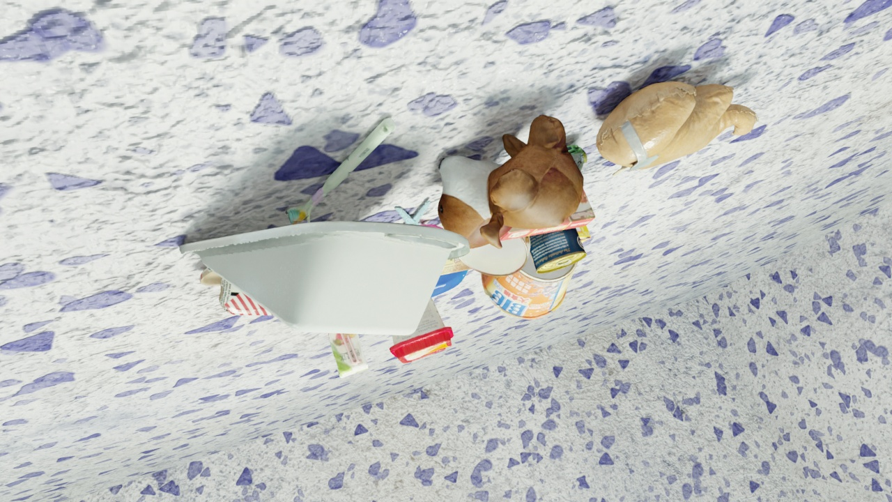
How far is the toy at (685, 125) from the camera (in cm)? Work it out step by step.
Opposite edges: (603, 158), (746, 106)
Physical size ≈ 18.0 cm
Apparent size = sqrt((746 - 603)^2 + (158 - 106)^2) = 152 px
Focal length ≈ 640 px
Distance from the camera = focal length * physical size / apparent size = 640 * 18.0 / 152 = 75.8 cm
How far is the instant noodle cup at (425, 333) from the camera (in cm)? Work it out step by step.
Opposite edges: (436, 307), (391, 353)
Physical size ≈ 11.7 cm
Apparent size = sqrt((436 - 391)^2 + (353 - 307)^2) = 64 px
Distance from the camera = focal length * physical size / apparent size = 640 * 11.7 / 64 = 117.0 cm
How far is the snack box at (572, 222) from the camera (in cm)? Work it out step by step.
Opposite edges: (500, 240), (588, 201)
Physical size ≈ 12.9 cm
Apparent size = sqrt((588 - 500)^2 + (240 - 201)^2) = 96 px
Distance from the camera = focal length * physical size / apparent size = 640 * 12.9 / 96 = 86.0 cm
